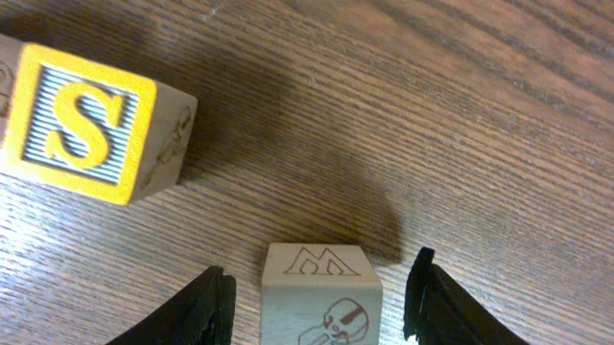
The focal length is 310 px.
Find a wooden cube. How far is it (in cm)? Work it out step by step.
Location: (320, 307)
Edges: (262, 294), (382, 294)
Size in the image = 382 - 262 = 120 px
True size ~ 3.0 cm
Distance from the camera = focal length * true size / size in the image = 310 * 3.0 / 120 = 7.8 cm
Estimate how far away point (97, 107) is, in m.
0.070
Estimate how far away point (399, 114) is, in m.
0.104
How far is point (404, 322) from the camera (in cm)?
10.8
